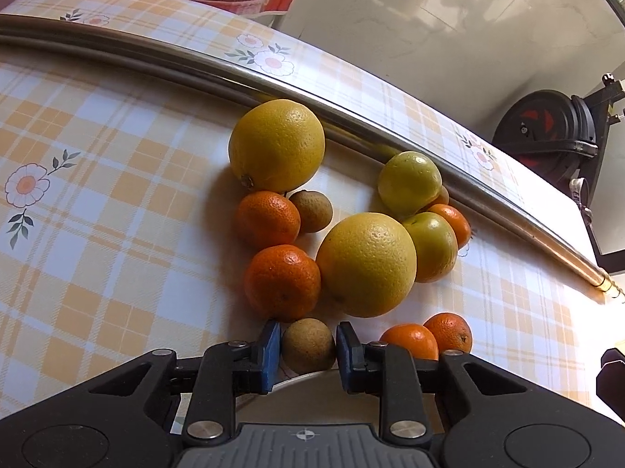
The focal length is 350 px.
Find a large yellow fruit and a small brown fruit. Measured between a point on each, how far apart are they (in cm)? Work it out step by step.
Large yellow fruit: pixel (367, 261), depth ≈ 16.8 cm
Small brown fruit: pixel (313, 207), depth ≈ 20.1 cm
Difference across the image ≈ 4.0 cm
Depth difference = 20.1 - 16.8 = 3.3 cm
Total distance = √(difference across the image² + depth difference²) = √(4.0² + 3.3²) = 5.2 cm
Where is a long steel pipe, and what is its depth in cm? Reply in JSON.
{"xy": [196, 70], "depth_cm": 21.5}
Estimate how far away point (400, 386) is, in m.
0.078
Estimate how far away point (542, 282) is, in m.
0.319
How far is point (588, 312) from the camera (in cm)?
35.5
